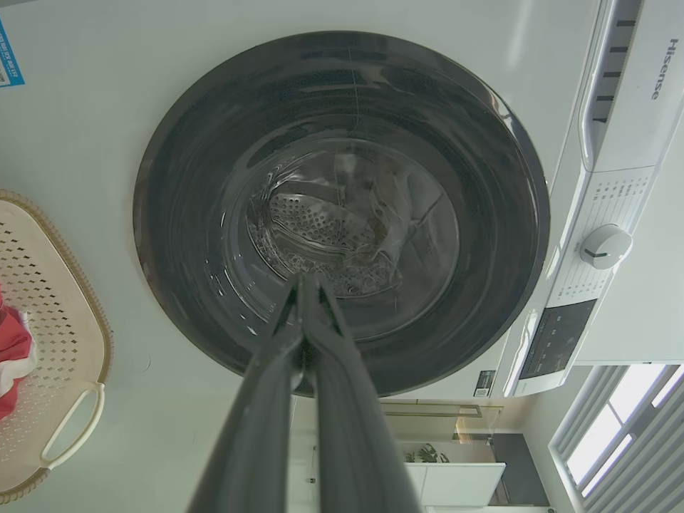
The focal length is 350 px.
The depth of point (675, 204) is 18in.
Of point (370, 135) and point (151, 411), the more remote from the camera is point (151, 411).
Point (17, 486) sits 12in from the camera.
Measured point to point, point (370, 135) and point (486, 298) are 10in apart.
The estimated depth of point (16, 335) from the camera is 16in.
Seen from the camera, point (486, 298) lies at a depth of 18in.
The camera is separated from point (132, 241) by 17in.
